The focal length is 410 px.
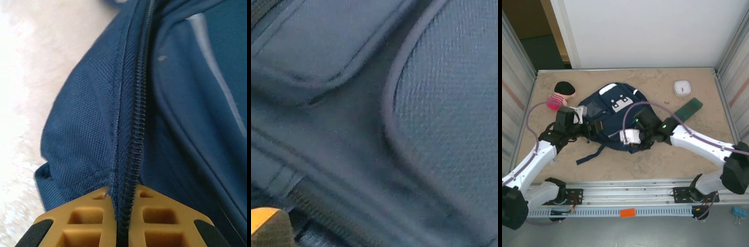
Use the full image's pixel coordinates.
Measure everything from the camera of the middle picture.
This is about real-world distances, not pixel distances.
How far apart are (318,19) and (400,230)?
9.5 cm

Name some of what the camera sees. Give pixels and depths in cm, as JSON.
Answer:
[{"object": "small zipped pocket", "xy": [334, 0], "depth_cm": 18.0}]

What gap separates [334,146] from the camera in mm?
177

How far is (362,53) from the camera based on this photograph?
0.595 ft

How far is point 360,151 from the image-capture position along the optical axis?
0.18 metres

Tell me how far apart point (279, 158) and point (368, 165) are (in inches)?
1.41

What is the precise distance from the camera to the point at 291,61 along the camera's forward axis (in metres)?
0.17

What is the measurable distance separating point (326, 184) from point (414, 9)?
9.2cm

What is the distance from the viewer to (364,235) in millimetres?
179

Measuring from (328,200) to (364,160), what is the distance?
0.84 inches

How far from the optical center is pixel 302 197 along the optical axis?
175 mm

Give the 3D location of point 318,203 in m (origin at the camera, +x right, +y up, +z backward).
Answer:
(-0.022, -0.031, -0.175)

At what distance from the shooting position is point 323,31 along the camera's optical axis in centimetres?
17.6

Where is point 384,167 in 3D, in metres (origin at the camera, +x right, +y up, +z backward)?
(0.005, -0.018, -0.182)

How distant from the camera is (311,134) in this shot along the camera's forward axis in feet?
0.57
